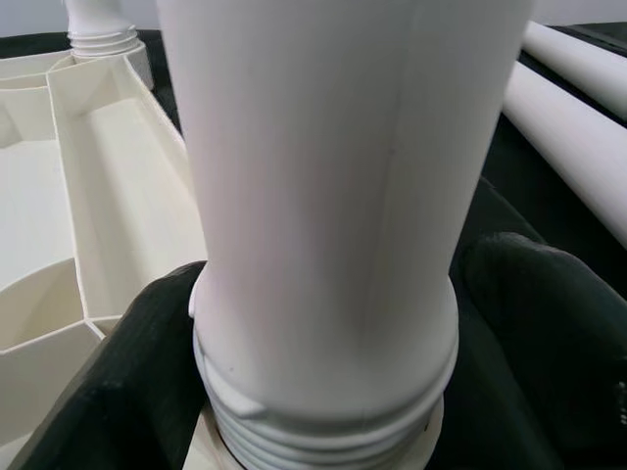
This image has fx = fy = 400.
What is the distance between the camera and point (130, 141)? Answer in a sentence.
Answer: Point (130, 141) is at a depth of 28.9cm.
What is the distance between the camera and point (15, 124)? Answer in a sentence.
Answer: Point (15, 124) is at a depth of 27.5cm.
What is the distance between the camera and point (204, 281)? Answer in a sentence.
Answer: Point (204, 281) is at a depth of 6.9cm.
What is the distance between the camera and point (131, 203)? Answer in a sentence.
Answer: Point (131, 203) is at a depth of 23.8cm.
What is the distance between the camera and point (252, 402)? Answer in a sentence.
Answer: Point (252, 402) is at a depth of 5.9cm.
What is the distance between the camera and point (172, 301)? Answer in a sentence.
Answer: Point (172, 301) is at a depth of 7.1cm.
